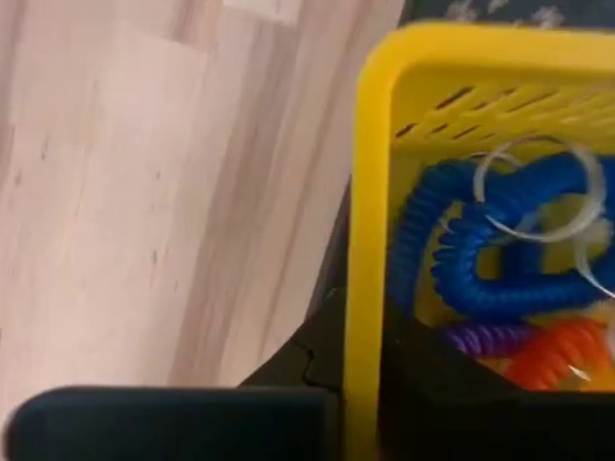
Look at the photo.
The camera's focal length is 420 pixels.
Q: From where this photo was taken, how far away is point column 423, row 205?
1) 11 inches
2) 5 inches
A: 2)
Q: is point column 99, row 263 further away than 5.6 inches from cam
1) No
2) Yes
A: 2)
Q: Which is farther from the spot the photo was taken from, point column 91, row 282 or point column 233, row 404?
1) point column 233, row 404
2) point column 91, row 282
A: 2)
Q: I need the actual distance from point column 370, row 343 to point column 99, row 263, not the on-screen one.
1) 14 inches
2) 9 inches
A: 2)
